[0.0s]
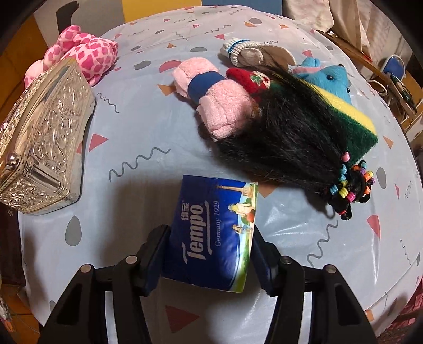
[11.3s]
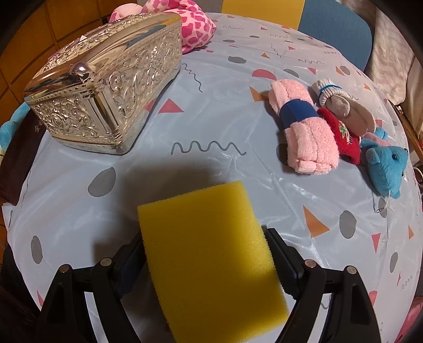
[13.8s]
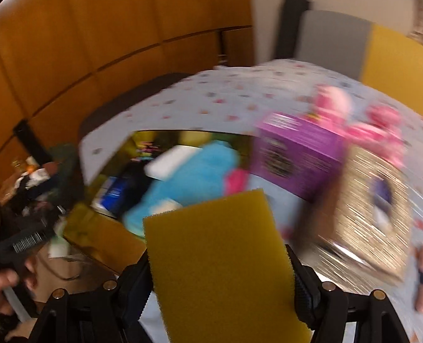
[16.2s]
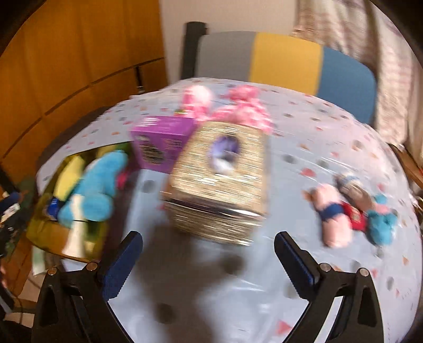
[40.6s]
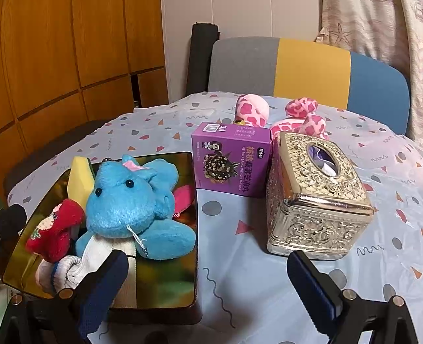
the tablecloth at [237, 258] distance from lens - 9.1 inches
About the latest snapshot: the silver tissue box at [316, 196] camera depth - 7.0 inches
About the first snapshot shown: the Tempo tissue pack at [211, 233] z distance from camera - 3.4 inches
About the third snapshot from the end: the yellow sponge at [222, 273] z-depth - 3.2 inches
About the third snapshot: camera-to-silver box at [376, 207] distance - 5.7 inches
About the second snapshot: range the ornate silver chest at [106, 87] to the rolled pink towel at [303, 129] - 6.1 inches
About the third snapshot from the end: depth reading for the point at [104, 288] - 2.6 inches
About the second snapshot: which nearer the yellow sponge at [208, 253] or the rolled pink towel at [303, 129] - the yellow sponge
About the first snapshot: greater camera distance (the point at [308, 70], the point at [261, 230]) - the point at [308, 70]
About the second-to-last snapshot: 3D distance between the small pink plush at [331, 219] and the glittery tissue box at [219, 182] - 8.4 inches
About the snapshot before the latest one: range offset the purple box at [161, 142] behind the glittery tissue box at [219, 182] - 3.5 inches
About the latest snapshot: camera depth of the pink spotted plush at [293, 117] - 15.3 inches
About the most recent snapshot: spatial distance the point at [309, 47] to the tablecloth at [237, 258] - 39.8 inches
